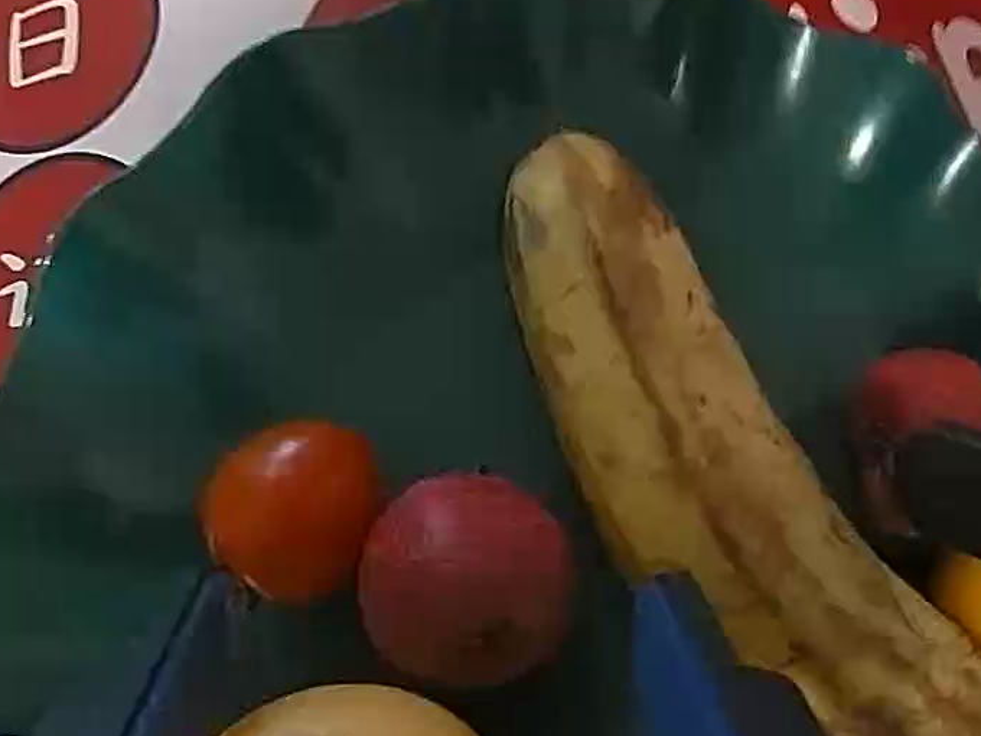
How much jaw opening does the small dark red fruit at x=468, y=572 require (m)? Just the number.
0.03
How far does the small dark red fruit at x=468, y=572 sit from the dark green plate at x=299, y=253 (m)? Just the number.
0.07
